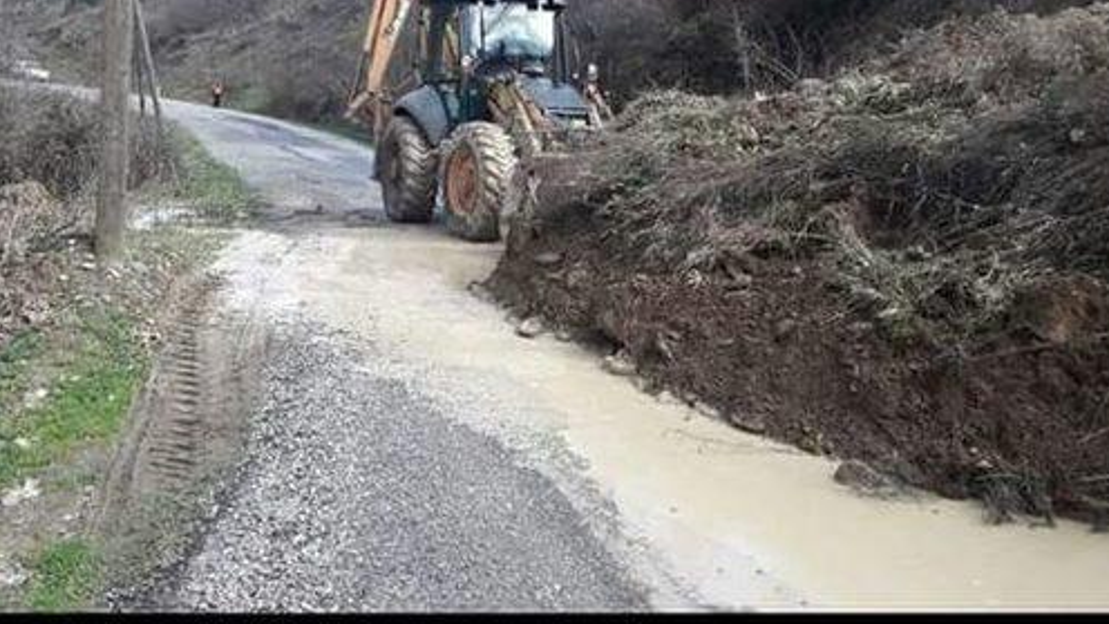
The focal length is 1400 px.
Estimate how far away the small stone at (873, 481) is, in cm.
678.9
